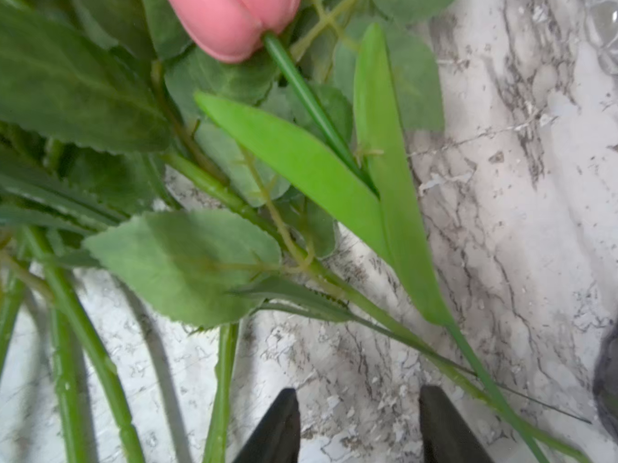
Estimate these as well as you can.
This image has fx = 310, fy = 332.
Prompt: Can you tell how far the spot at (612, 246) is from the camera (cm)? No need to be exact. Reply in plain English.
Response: Maybe 17 cm.

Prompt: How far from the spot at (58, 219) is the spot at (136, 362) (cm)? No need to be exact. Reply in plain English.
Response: It comes to 6 cm.

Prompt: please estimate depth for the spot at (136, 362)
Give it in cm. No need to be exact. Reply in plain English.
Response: Maybe 13 cm.

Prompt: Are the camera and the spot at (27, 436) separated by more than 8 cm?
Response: yes

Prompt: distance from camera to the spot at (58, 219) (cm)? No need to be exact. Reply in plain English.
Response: Somewhere near 10 cm.

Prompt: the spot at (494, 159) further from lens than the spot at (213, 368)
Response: yes

